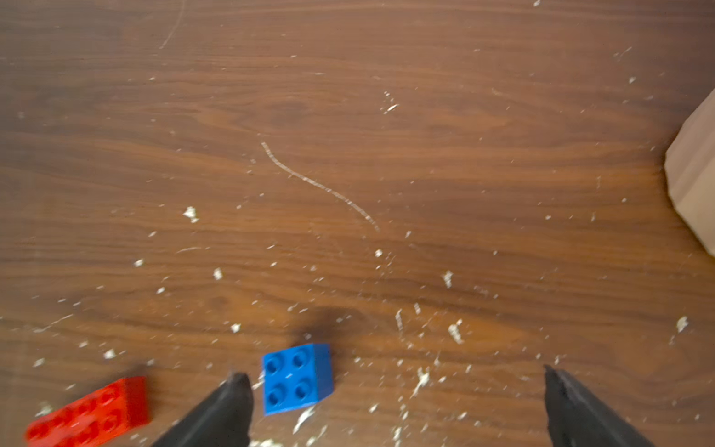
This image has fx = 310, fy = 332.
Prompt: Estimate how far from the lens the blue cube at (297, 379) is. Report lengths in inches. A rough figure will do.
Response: Roughly 8 inches.

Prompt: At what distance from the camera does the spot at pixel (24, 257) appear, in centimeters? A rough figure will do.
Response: Roughly 31 centimeters.

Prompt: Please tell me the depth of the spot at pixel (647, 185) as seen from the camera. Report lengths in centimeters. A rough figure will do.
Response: Roughly 22 centimeters.

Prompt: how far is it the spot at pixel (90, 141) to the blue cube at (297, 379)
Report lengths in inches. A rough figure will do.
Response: Roughly 13 inches.

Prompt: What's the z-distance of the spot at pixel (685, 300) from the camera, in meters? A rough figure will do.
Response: Roughly 0.19 meters.

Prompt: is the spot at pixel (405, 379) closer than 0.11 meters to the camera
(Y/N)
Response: N.

